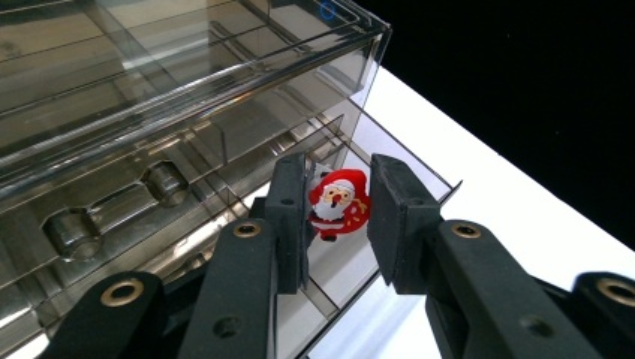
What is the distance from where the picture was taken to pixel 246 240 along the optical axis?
70 mm

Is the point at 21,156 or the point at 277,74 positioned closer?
the point at 21,156

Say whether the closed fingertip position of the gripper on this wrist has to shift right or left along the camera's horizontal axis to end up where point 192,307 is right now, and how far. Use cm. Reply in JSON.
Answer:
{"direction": "left", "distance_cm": 3.7}

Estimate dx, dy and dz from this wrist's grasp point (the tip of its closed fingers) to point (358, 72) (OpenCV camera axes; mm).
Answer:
(8, -52, 26)

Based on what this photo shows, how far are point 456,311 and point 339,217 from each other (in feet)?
0.148

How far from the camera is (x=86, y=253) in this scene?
80 millimetres

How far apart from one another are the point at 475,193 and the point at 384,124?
0.276 ft

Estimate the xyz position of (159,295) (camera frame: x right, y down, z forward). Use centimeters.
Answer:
(-3.0, 2.2, 6.1)

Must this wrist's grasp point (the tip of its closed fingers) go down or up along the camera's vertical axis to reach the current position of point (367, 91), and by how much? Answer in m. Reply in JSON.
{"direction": "up", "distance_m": 0.049}

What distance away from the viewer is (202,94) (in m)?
0.092

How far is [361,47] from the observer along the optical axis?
126mm

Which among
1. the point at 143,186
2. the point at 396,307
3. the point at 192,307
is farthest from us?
the point at 396,307

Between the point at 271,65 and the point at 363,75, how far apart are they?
2.10 inches

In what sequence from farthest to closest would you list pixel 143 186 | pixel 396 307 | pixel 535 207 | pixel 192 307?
pixel 535 207 → pixel 396 307 → pixel 143 186 → pixel 192 307

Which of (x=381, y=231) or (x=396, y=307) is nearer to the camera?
(x=381, y=231)

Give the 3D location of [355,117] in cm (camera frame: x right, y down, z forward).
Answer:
(2.0, -3.1, 16.6)

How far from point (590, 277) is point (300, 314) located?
0.409 feet

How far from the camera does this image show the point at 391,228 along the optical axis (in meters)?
0.086

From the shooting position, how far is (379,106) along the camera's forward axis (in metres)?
0.267

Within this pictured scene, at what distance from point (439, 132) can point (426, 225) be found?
201 millimetres

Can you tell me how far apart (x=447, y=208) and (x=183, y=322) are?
190 millimetres

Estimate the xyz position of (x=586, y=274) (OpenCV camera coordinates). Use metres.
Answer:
(0.055, 0.019, 0.065)

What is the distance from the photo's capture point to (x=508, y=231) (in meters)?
0.216

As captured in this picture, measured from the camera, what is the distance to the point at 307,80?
11.6 centimetres

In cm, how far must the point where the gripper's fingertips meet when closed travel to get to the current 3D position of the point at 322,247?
7.9

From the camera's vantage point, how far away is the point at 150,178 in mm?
89

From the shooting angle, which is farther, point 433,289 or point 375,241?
point 375,241
